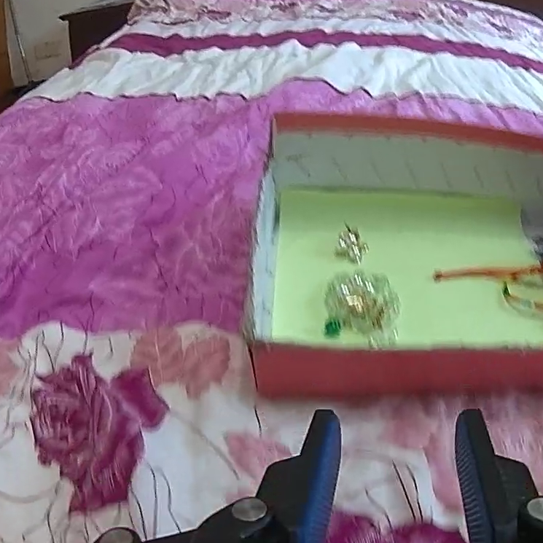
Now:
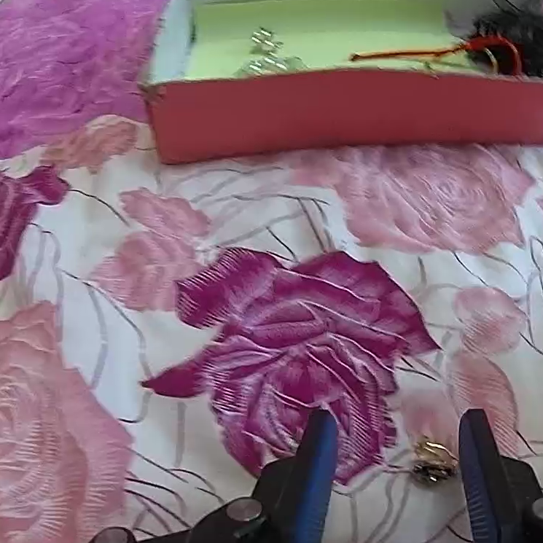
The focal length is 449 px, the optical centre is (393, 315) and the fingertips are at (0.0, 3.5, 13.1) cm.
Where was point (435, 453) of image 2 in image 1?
out of view
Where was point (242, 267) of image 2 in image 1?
[344, 529]
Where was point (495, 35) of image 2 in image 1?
out of view
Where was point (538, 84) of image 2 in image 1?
out of view
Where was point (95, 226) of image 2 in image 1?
[202, 464]
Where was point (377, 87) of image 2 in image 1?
[467, 361]
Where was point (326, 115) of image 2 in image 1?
[419, 377]
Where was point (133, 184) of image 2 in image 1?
[235, 423]
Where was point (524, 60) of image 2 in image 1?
out of view
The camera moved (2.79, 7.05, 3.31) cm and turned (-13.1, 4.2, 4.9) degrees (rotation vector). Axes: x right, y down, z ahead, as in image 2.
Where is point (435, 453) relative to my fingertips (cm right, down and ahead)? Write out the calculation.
Same point in image 1: out of view, so can't triangulate
Depth: about 13.5 cm
Right of the camera: about 1.3 cm
Down from the camera: about 4.3 cm
Offset = (right, down, depth) - fingertips = (1.3, 4.3, 13.5) - (0.0, 3.5, 13.1) = (1.3, 0.8, 0.4) cm
Between the fingers? yes
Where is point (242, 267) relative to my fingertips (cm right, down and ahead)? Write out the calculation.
Same point in image 1: (344, 529)
Lens distortion: too large to triangulate
Depth: about 16.2 cm
Right of the camera: about -5.7 cm
Down from the camera: about -1.8 cm
Offset = (right, down, depth) - fingertips = (-5.7, -1.8, 16.2) - (0.0, 3.5, 13.1) = (-5.7, -5.3, 3.1) cm
Between the fingers? no
